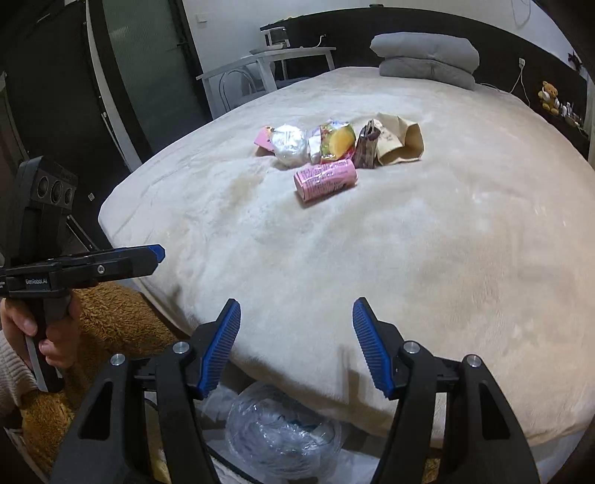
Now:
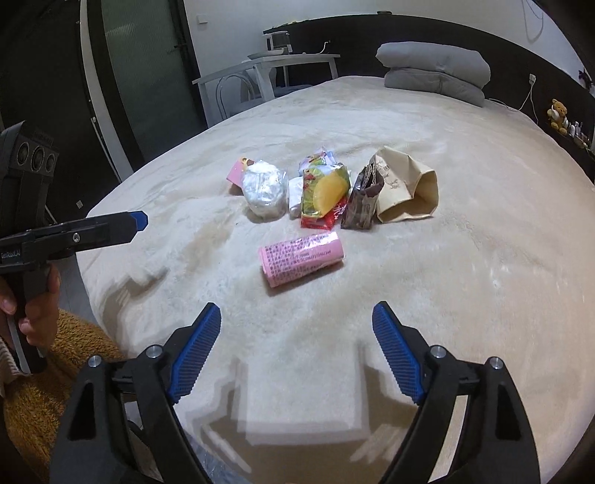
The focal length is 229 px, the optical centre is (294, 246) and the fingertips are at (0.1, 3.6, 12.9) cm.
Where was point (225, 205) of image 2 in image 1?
[255, 161]
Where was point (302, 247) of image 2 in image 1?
[327, 169]
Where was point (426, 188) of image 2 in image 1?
[413, 138]
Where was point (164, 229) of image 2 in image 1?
[203, 181]
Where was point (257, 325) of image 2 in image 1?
[295, 229]
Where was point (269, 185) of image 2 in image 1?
[294, 140]
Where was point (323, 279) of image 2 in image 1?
[343, 194]
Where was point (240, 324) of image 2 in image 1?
[281, 231]
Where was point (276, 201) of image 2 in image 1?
[300, 152]
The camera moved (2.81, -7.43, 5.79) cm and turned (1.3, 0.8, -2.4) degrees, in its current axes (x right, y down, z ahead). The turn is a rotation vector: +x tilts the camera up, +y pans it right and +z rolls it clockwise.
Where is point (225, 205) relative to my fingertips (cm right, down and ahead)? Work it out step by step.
Same point in image 1: (255, 161)
Lens distortion: too large to triangulate
Estimated depth: about 28.4 cm
Right of the camera: about -8.9 cm
Down from the camera: about -5.4 cm
Offset = (right, down, depth) - fingertips = (-8.9, -5.4, 28.4) - (0.1, 3.6, 12.9) = (-9.0, -9.0, 15.5) cm
Would closing now pinch that exact spot? no
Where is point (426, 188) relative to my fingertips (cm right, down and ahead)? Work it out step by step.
Same point in image 1: (413, 138)
Lens distortion: too large to triangulate
Estimated depth: about 19.8 cm
Right of the camera: about 13.3 cm
Down from the camera: about -5.9 cm
Offset = (right, down, depth) - fingertips = (13.3, -5.9, 19.8) - (0.1, 3.6, 12.9) = (13.2, -9.5, 6.9) cm
Would closing now pinch that exact spot? no
